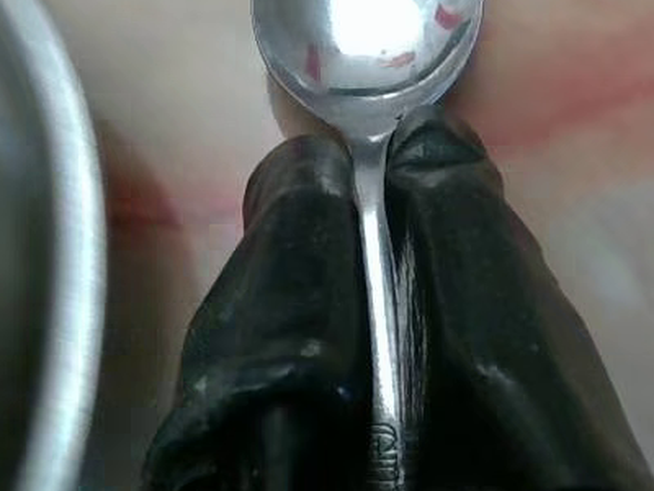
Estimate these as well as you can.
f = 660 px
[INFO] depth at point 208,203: 11 cm
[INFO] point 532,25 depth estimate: 12 cm
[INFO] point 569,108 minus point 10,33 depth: 3 cm
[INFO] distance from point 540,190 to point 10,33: 8 cm
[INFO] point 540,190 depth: 11 cm
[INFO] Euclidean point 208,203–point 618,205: 7 cm
